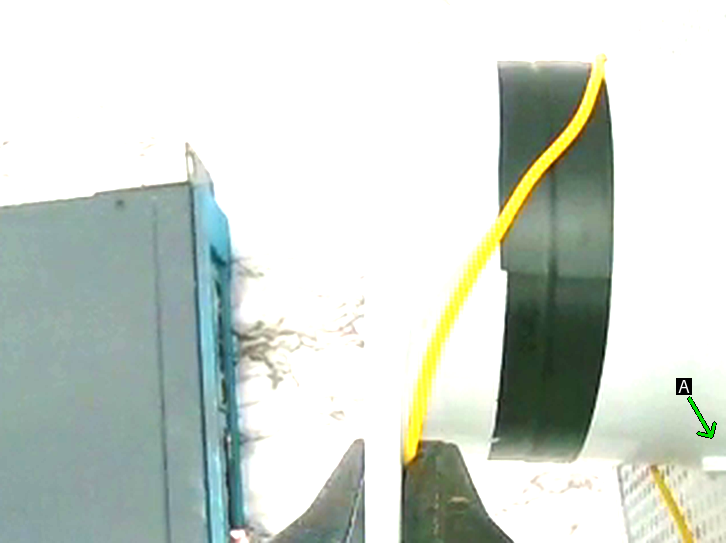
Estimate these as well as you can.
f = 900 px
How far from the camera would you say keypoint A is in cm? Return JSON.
{"result_cm": 14.8}
